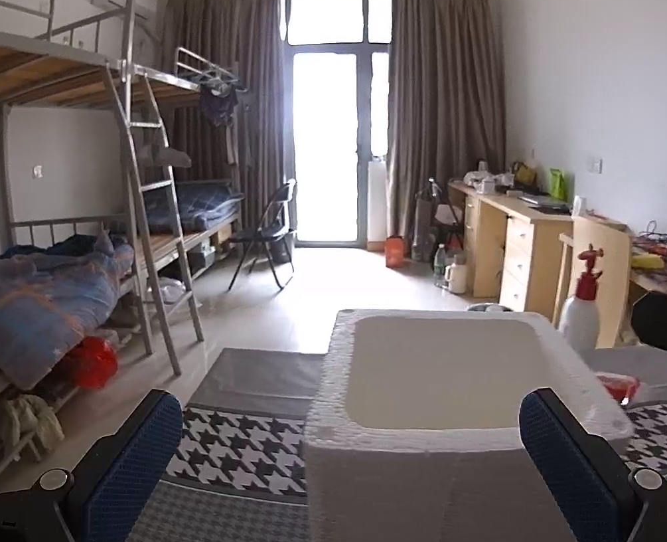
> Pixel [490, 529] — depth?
Its depth is about 18.7cm.
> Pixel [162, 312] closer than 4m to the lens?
yes
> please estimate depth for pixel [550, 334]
Depth: 28.4cm.
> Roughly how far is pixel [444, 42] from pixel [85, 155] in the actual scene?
Straight line: 329.9cm.
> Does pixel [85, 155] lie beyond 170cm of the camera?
yes
